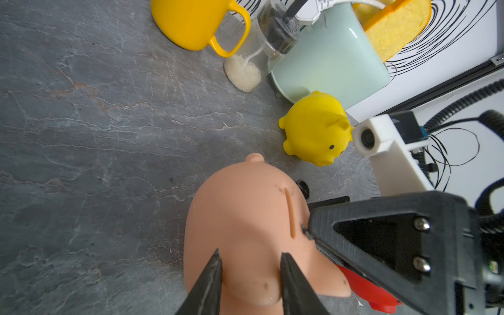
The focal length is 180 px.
Going 0.9cm along the direction the fingers point: short of the pink piggy bank at (245,218) still? Write 1 for yes and 0 for no. 1
For alignment with the pink piggy bank at (245,218), how should the TCP move across and up or down in its own frame? A rough figure will do. 0cm to the left, 1cm up
